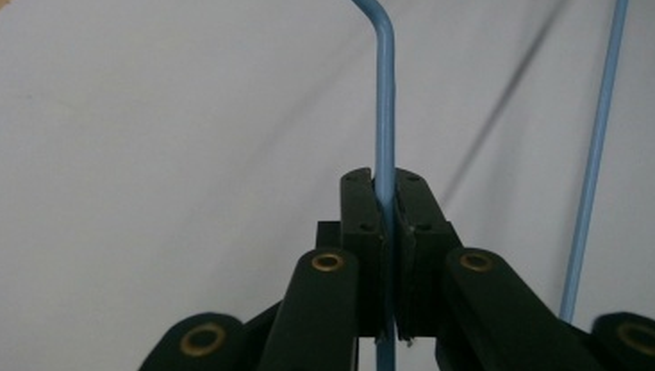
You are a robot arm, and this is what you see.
What's the z-distance of the point at (452, 70) from the camera, in cm? Round it. Digits only.
20
What's the z-distance of the point at (263, 75) from the camera, in cm? Round it. Digits only.
23
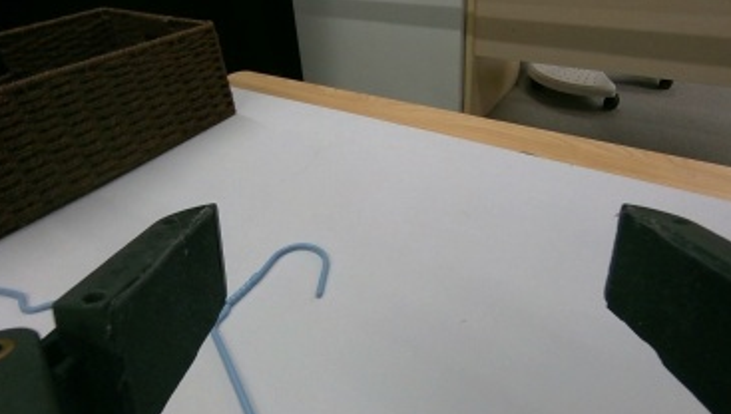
What's the z-distance of the point at (433, 2) from the camera, in cm? Round it. Digits only.
142
What's the z-distance of the point at (369, 341) from the camera, in cm? Round it. Digits only.
28
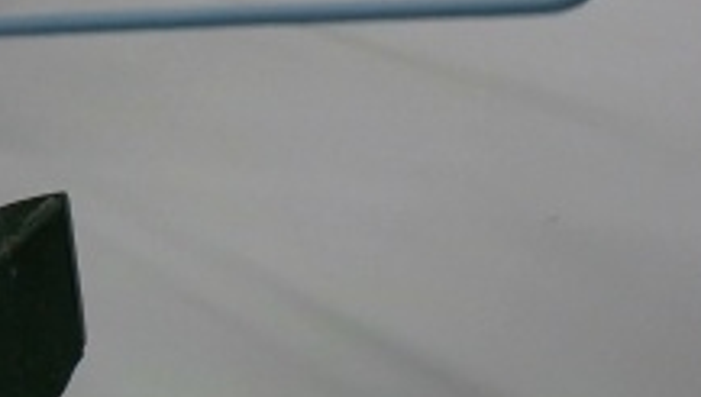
What's the z-distance of the point at (234, 263) from the camera, in cm? Round it. Digits only.
25
What's the z-distance of the point at (686, 204) from the camera, in cm? Round it. Digits only.
25
